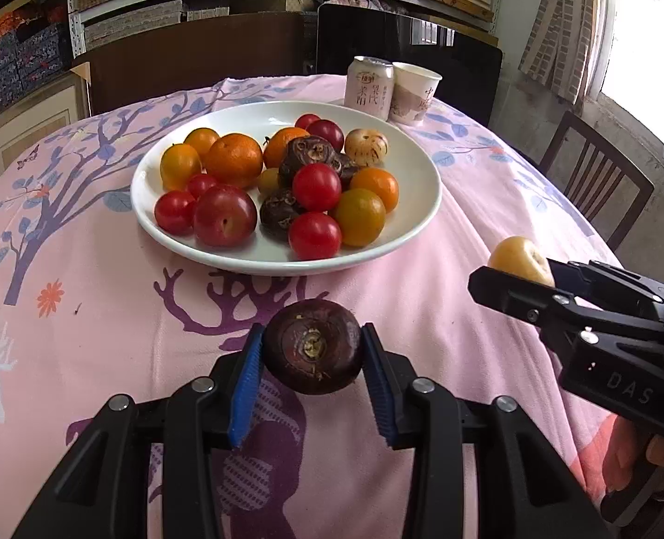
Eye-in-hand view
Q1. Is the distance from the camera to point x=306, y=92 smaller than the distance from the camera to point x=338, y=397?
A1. nope

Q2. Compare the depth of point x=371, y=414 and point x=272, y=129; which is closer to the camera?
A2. point x=371, y=414

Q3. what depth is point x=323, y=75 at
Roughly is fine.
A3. about 0.47 m

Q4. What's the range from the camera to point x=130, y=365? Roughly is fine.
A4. about 0.12 m

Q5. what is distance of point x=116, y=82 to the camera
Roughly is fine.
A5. about 0.63 m

